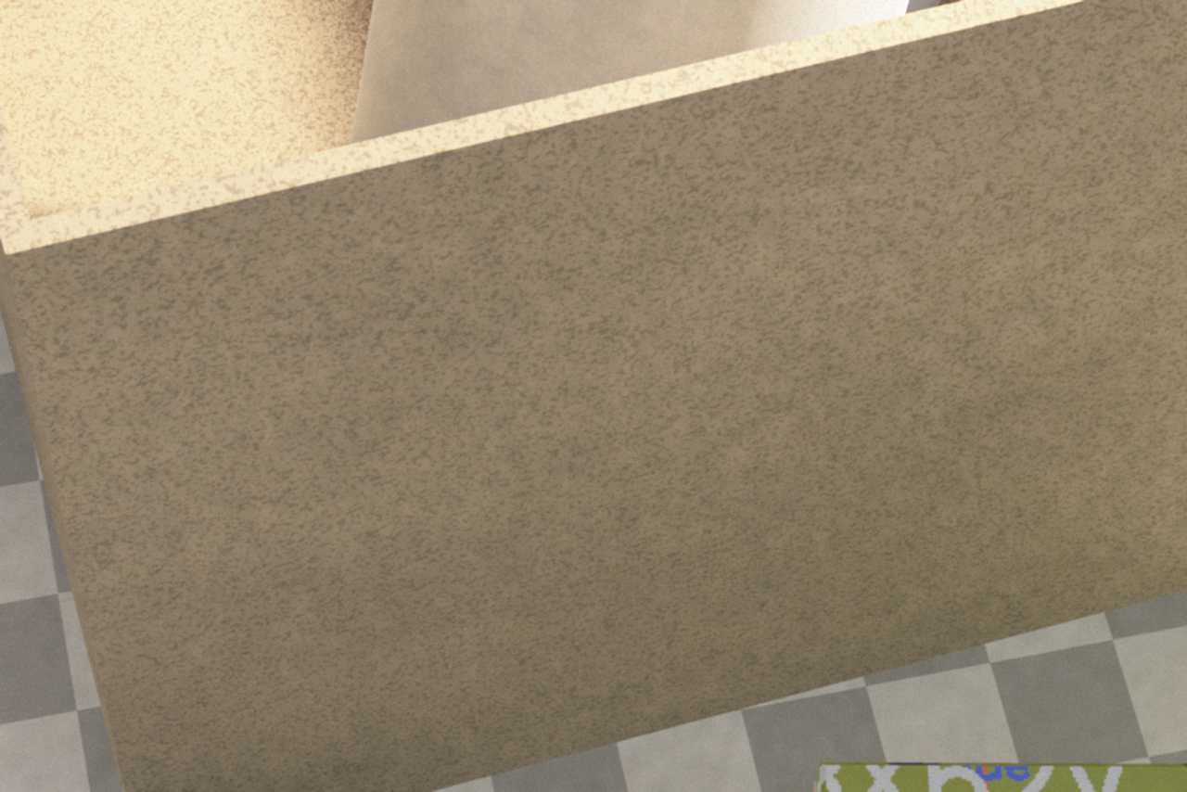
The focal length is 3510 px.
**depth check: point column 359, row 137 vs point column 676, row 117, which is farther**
Point column 359, row 137.

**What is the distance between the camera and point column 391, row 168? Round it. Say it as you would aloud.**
Forty-four centimetres.

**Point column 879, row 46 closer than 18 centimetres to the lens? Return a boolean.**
False

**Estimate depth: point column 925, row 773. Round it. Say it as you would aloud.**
Fifty-four centimetres.

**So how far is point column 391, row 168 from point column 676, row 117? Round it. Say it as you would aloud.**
Four centimetres.

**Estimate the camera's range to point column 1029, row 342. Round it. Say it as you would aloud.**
Fifty-four centimetres.

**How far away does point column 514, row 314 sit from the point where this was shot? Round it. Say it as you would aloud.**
Forty-eight centimetres.

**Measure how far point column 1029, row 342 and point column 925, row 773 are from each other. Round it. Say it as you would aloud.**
Seven centimetres.

